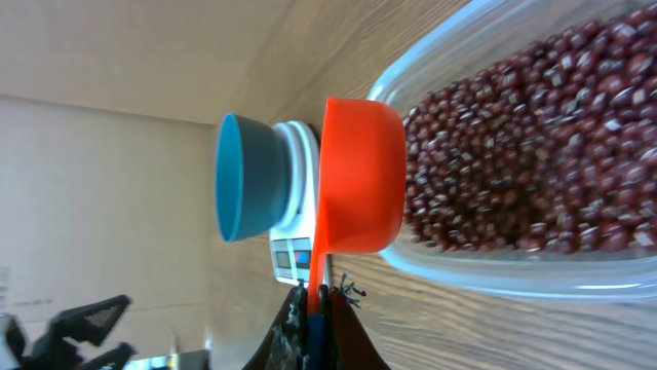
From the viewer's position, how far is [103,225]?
102.5 centimetres

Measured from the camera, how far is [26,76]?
29.78 inches

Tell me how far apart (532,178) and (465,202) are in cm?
3.4

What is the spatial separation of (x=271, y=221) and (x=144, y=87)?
64.8 centimetres

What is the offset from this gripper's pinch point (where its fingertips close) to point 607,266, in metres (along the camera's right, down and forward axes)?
(0.086, -0.009, 0.006)

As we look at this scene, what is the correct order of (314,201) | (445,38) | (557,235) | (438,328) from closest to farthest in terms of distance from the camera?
(557,235) < (445,38) < (438,328) < (314,201)

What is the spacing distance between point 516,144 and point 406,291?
6.51 inches

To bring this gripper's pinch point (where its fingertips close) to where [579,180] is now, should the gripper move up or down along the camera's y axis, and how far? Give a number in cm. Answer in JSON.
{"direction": "up", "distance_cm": 3.6}

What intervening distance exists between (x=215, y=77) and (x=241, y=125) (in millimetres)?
485

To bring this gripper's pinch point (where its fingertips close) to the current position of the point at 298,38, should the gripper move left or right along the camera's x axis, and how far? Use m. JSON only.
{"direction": "left", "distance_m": 0.042}

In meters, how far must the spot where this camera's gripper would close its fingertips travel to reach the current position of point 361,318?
0.259

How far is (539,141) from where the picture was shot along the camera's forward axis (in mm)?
144

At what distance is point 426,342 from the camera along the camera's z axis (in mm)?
253

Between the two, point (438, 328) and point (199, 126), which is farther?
point (199, 126)

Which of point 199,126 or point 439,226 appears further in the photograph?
point 199,126

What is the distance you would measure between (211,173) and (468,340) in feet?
3.562

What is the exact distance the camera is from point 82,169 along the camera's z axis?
0.998 m

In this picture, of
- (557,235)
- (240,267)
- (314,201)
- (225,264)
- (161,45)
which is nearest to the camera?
(557,235)

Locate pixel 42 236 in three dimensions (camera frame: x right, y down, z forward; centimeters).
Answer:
(-82.5, 15.6, 96.2)

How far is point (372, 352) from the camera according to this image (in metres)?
0.060

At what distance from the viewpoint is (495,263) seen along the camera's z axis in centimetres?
13.6

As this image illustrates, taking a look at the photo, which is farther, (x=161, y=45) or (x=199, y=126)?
(x=199, y=126)

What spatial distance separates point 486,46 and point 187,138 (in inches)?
44.49

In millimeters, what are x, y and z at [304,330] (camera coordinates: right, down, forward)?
(-4, 31, 69)

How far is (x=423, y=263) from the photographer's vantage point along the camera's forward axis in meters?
0.166

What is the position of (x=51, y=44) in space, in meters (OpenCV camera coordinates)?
(-0.527, -0.266, 0.636)

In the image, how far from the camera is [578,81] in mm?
135
